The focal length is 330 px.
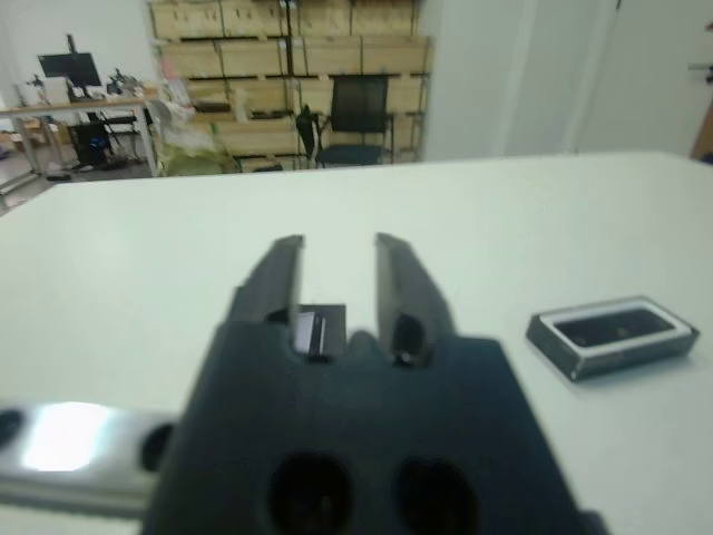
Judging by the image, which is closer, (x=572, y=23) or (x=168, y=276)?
(x=168, y=276)

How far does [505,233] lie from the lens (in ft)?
1.343

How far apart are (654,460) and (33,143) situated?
4.438 metres

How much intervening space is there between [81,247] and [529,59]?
2.744 metres

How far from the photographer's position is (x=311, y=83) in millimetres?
2451

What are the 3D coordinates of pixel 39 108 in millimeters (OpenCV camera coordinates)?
(-2178, -1175, 2348)

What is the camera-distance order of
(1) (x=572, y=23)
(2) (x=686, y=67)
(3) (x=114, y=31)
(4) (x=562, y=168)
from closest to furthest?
(4) (x=562, y=168) → (2) (x=686, y=67) → (1) (x=572, y=23) → (3) (x=114, y=31)

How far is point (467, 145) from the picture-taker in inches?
97.68

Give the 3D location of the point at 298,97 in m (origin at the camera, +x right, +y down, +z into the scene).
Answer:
(-0.296, -1.306, 2.501)

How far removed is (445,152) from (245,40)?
1.666m

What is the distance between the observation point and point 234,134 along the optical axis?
2.462m

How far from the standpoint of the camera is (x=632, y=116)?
191.8 centimetres

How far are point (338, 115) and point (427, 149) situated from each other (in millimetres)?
750

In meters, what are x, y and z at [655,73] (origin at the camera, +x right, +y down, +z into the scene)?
(1.773, -1.092, 1.751)

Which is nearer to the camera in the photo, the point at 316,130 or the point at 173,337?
the point at 173,337

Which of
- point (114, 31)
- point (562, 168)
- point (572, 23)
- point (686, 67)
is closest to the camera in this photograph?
point (562, 168)

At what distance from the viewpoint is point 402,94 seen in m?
2.478

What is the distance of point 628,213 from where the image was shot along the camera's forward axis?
1.496 ft

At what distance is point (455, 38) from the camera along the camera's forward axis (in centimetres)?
218.0

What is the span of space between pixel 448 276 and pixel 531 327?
0.319 feet

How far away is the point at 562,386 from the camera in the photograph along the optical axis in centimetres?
21.1

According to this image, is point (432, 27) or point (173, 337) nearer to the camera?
point (173, 337)

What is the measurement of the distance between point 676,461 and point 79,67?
12.179 ft
